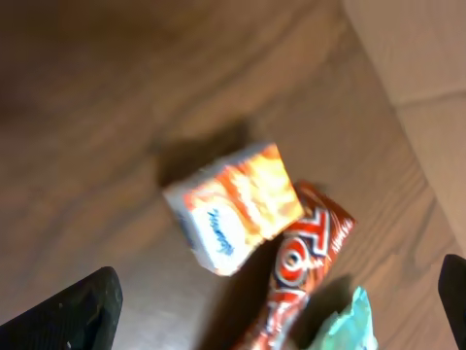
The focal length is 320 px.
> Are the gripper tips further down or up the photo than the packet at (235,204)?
down
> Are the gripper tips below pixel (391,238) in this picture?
yes
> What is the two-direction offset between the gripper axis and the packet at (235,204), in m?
0.022 m to the left / 0.021 m down
